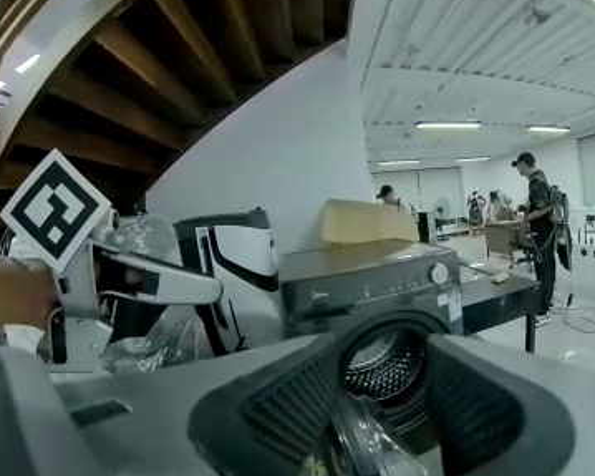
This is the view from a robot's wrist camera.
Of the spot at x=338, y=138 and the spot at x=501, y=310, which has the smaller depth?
The spot at x=501, y=310.
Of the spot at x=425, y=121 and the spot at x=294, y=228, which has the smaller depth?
The spot at x=294, y=228.
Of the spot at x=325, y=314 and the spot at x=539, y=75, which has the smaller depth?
The spot at x=325, y=314.
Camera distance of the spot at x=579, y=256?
About 5.7 ft.
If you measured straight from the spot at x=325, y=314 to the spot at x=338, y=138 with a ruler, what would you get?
About 5.2 ft.
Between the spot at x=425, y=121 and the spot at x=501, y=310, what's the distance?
About 10.7 ft.
